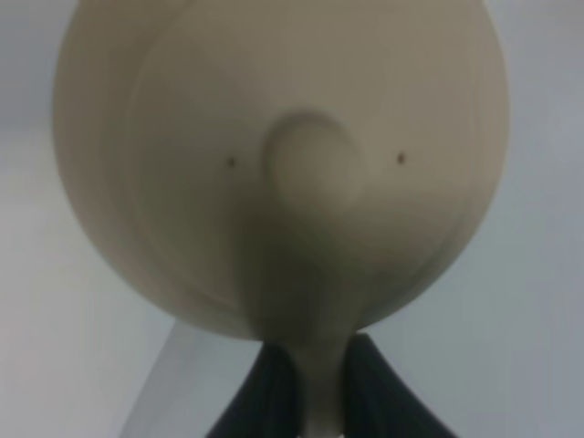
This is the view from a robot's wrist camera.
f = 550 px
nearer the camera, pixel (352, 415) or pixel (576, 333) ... Pixel (352, 415)
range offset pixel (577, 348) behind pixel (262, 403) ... 151 mm
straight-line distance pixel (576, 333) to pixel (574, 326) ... 4 mm
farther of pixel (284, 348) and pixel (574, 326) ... Pixel (574, 326)
